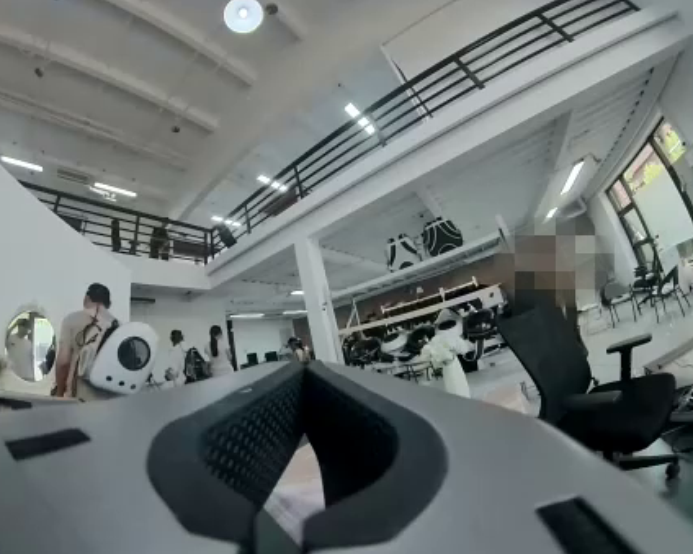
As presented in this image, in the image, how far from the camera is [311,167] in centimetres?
336.9

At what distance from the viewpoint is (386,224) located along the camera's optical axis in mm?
3846

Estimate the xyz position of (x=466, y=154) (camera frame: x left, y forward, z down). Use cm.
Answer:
(-114.6, 203.6, -109.2)

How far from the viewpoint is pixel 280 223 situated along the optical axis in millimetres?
3146

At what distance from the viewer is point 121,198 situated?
5.354 m

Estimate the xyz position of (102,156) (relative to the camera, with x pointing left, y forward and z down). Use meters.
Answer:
(6.381, 4.086, -3.021)

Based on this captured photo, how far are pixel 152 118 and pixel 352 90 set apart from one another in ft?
15.320

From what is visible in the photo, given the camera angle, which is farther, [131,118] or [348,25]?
[131,118]

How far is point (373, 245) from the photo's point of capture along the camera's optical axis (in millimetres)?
4639

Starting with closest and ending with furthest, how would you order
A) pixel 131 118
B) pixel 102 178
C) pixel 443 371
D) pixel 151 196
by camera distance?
pixel 443 371, pixel 131 118, pixel 102 178, pixel 151 196

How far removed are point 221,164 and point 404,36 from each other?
172.52 inches

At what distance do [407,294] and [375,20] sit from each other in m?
6.530

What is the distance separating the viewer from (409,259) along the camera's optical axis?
98.28 inches

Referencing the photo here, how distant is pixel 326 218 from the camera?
2.837 meters

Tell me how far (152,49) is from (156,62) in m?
0.294

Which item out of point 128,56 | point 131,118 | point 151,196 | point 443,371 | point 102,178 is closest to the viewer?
point 443,371

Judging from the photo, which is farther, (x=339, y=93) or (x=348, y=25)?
(x=339, y=93)

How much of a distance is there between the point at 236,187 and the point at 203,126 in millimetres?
2244

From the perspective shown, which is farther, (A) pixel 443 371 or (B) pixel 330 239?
(B) pixel 330 239

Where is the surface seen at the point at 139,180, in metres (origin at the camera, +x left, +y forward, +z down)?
(6.118, 5.421, -2.740)

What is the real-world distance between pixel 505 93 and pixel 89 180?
9.024m

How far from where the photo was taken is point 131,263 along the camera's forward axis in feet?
9.867

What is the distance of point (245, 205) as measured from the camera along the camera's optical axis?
13.343ft
